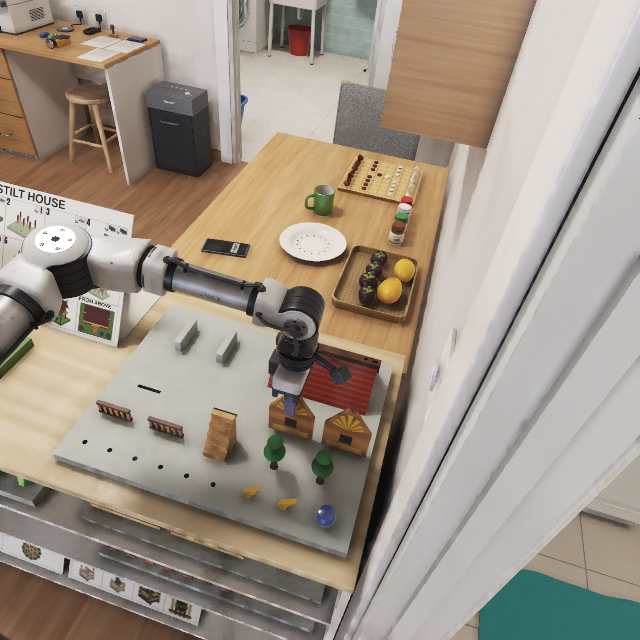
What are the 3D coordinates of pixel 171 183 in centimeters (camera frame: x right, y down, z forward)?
(-100.0, -91.9, 327.2)

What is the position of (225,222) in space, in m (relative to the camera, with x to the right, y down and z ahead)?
(-0.322, -0.333, 1.658)

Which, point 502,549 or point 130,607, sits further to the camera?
point 130,607

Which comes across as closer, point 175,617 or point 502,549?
point 502,549

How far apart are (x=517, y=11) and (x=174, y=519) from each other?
0.99 metres

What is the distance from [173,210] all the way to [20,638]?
7.534ft

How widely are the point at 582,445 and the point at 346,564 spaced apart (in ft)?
1.86

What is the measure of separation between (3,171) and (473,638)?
362.8cm

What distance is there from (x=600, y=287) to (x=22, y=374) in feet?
3.61

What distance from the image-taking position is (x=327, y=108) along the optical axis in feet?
14.77

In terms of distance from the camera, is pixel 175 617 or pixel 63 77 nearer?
pixel 175 617

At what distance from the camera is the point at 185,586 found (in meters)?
1.19

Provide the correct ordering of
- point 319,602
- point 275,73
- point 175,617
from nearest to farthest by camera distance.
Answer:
point 319,602, point 175,617, point 275,73

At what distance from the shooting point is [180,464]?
0.90 metres

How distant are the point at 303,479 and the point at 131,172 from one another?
2877 mm

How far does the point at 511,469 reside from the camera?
39.1 cm

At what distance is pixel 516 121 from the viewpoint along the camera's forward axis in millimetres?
603

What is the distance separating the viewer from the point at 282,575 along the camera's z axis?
101.8cm

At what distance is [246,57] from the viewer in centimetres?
536.9

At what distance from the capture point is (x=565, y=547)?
5.631 feet

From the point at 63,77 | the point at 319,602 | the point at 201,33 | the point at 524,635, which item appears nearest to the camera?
the point at 319,602

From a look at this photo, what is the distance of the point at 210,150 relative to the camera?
3.42 metres

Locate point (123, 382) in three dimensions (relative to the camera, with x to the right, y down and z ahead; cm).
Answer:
(-41.1, 13.1, 101.6)
